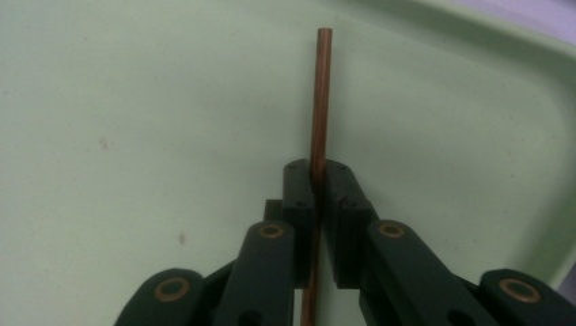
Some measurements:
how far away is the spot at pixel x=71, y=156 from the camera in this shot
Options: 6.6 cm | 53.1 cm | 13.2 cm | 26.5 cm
13.2 cm
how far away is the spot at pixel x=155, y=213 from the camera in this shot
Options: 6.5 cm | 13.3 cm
13.3 cm
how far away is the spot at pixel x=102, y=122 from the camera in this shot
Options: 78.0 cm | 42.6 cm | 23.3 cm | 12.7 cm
12.7 cm
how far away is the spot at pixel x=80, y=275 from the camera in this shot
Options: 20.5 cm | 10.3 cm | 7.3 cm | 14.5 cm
14.5 cm
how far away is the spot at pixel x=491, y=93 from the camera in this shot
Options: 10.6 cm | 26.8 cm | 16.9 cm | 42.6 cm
10.6 cm
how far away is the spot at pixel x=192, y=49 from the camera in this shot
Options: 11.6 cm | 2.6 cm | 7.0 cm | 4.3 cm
11.6 cm
